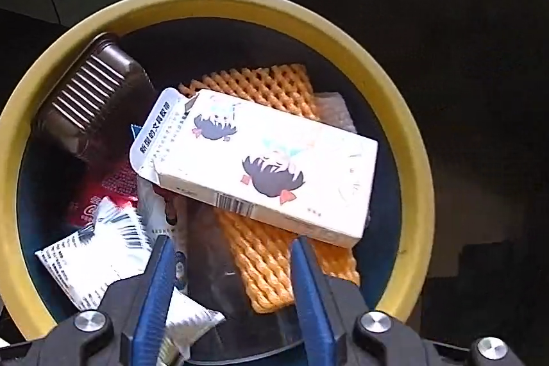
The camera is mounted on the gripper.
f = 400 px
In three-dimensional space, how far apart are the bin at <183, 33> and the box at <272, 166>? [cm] 9.8cm.
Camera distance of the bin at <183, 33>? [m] 0.224m.
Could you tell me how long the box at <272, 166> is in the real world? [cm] 11.7cm.
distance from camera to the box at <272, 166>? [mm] 184mm.
